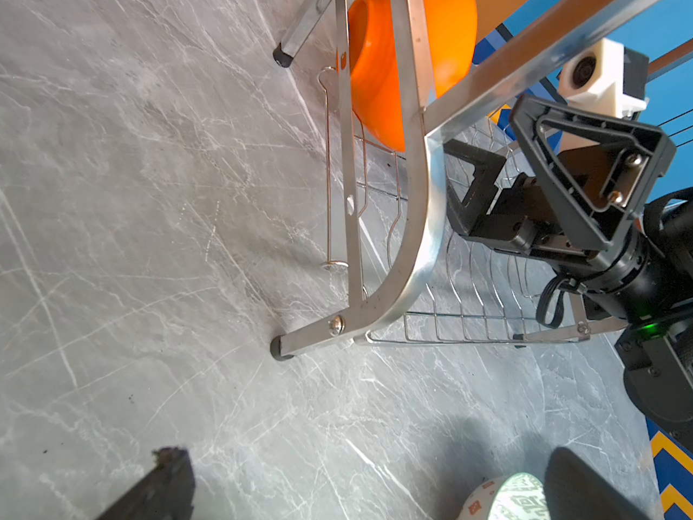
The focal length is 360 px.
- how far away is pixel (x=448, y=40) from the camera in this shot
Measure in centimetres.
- 21.2 centimetres
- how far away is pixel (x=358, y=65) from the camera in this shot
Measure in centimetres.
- 23.2 centimetres
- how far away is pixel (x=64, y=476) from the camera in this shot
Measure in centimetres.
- 17.7 centimetres
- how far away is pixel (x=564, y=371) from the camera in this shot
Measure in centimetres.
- 48.1 centimetres
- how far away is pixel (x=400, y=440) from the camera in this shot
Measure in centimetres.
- 29.1 centimetres
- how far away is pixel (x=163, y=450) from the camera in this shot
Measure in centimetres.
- 20.1 centimetres
